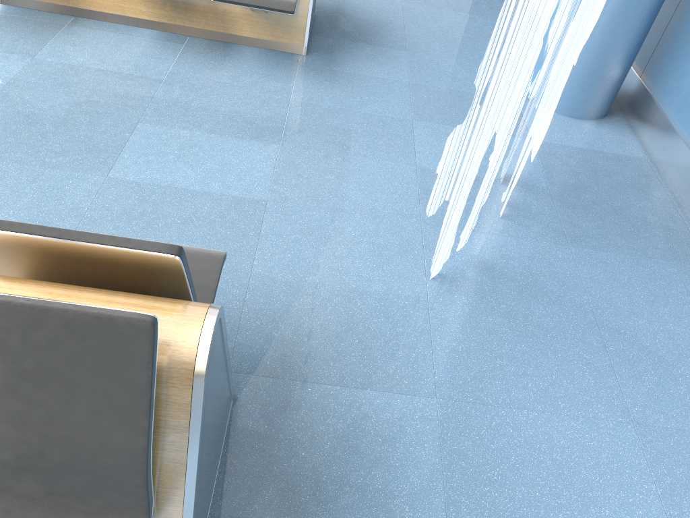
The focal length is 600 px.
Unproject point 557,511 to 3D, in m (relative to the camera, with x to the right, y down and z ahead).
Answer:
(0.67, 0.79, 1.88)

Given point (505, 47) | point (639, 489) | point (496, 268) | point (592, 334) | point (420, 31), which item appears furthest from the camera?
point (420, 31)

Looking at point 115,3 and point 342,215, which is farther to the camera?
point 115,3

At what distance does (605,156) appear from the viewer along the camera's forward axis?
11.9 feet

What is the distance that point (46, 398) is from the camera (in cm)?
110

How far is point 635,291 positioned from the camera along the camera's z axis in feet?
8.98

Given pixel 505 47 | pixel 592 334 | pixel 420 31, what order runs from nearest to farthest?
pixel 505 47
pixel 592 334
pixel 420 31

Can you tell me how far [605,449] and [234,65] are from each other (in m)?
2.96

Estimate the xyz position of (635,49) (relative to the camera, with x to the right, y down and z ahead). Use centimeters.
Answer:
(179, -129, 368)

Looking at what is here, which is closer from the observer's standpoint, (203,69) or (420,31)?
(203,69)

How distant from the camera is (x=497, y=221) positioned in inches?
117

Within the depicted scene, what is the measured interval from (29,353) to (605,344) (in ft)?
7.05

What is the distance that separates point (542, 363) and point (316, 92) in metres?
2.15

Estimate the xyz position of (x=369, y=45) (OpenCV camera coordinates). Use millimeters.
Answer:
(176, -1525, 4272)

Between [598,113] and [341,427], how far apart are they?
3002 mm

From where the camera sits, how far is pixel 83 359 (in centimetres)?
108

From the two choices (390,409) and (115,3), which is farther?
(115,3)

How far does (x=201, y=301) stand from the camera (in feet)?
5.81

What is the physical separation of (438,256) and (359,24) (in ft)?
8.90

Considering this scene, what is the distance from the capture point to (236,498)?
5.75 feet

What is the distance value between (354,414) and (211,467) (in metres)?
0.56

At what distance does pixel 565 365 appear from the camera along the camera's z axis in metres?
2.34

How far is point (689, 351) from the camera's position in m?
2.51
